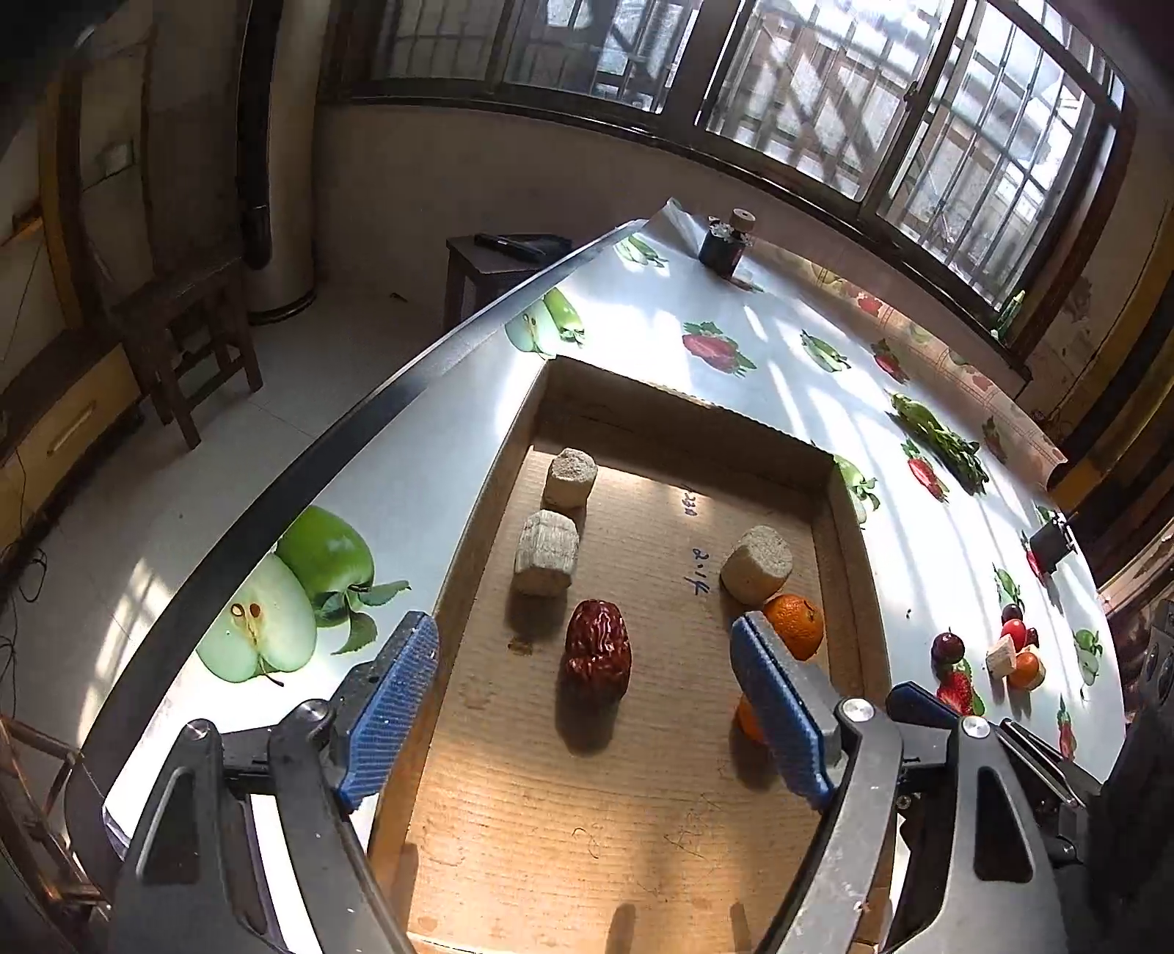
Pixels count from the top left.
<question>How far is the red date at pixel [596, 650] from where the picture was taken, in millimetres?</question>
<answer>163 millimetres</answer>
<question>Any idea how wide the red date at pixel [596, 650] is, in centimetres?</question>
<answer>2.6 centimetres</answer>
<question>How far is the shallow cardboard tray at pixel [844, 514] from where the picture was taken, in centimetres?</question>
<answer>24.6 centimetres</answer>
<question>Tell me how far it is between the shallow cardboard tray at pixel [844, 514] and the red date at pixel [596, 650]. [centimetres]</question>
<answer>18.3 centimetres</answer>
